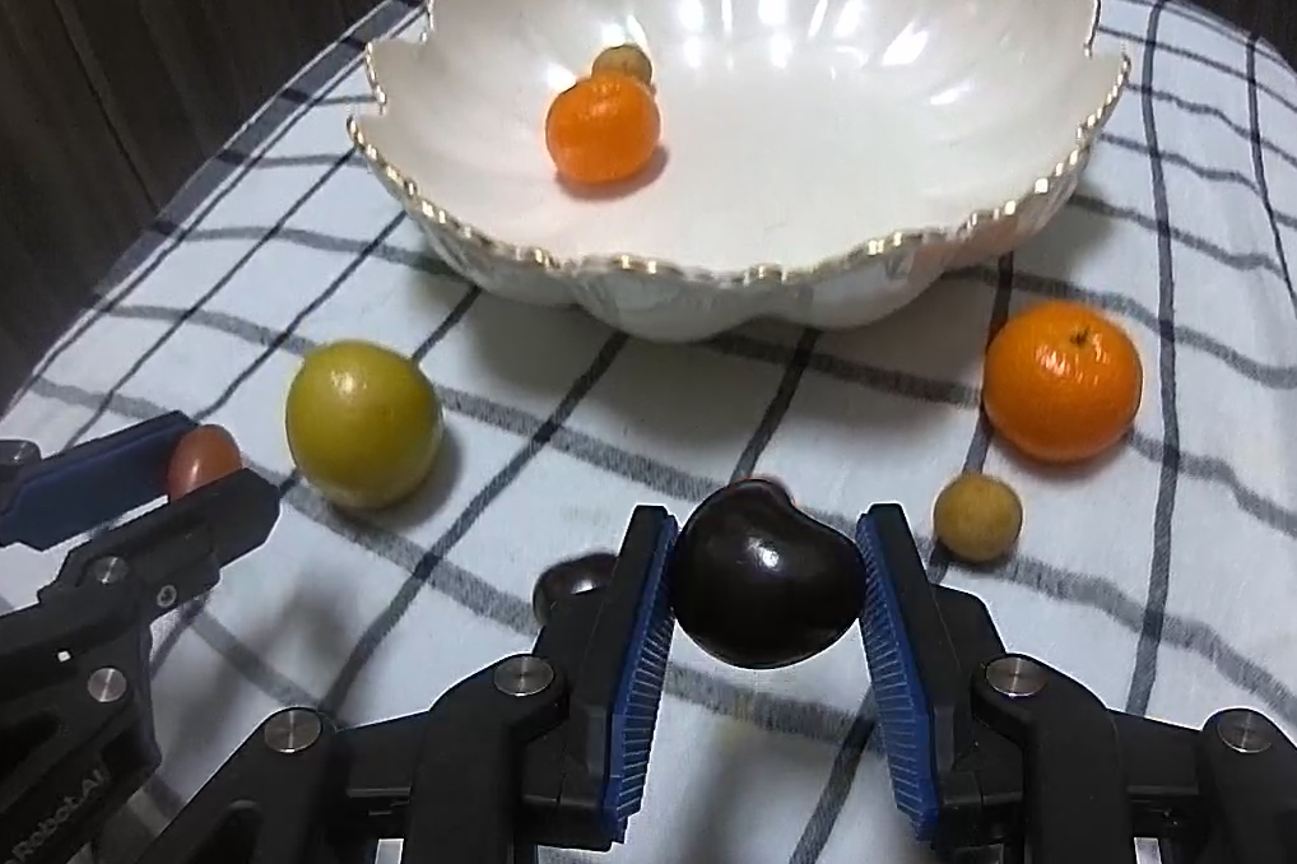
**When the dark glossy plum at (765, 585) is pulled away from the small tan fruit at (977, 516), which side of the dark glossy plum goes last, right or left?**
right

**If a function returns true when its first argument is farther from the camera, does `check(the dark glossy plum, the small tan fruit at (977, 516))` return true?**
no

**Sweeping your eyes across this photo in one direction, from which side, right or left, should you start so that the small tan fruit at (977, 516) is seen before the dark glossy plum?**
right

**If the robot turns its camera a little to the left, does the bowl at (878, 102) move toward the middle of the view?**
no

